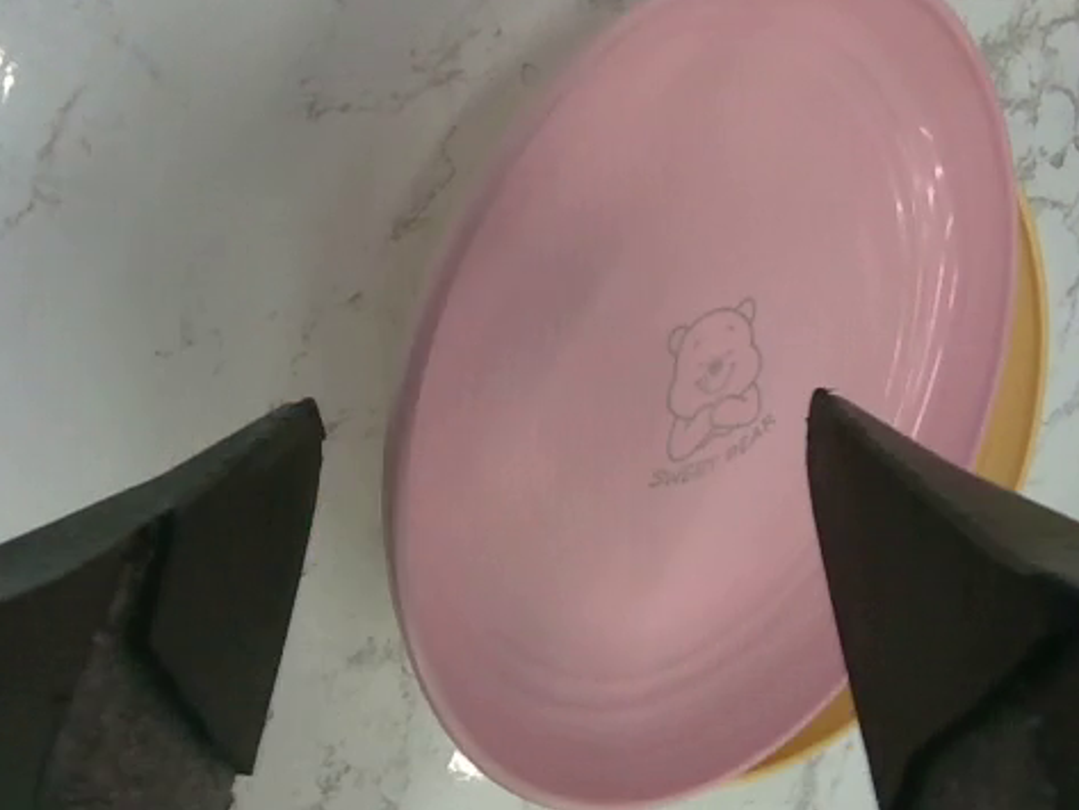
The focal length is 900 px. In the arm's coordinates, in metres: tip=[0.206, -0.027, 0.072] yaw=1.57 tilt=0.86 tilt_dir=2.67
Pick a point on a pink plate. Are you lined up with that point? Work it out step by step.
Pink plate: at (751, 211)
Where the gripper would land if lowered vertically: (456, 371)
Gap right in the image ~ 0.082 m
Gap up in the image ~ 0.033 m
Image right, in the arm's axes = (cos(yaw), sin(yaw)) = (cos(1.57), sin(1.57)) = (0.001, 1.000)
Image up, in the arm's axes = (-sin(yaw), cos(yaw)) = (-1.000, 0.001)
Move = gap right * image right + gap up * image up = 0.082 * (0.001, 1.000) + 0.033 * (-1.000, 0.001) = (-0.033, 0.082) m
Goal = tip + move = (0.206, -0.027) + (-0.033, 0.082) = (0.173, 0.055) m
Length of the move = sqrt((-0.033)**2 + 0.082**2) = 0.088 m
Lined up (within 0.02 m)? 0.088 >= 0.02, so no
